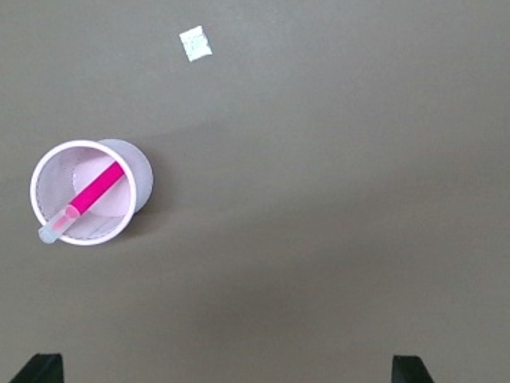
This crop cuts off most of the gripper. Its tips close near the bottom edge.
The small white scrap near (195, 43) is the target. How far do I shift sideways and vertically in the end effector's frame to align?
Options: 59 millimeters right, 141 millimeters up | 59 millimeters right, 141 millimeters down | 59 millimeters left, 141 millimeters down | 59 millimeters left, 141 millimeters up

59 millimeters left, 141 millimeters up

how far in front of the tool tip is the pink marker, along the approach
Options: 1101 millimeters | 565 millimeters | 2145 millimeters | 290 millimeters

290 millimeters

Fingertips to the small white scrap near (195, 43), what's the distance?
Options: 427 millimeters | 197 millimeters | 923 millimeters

427 millimeters

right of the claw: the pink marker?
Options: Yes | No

No

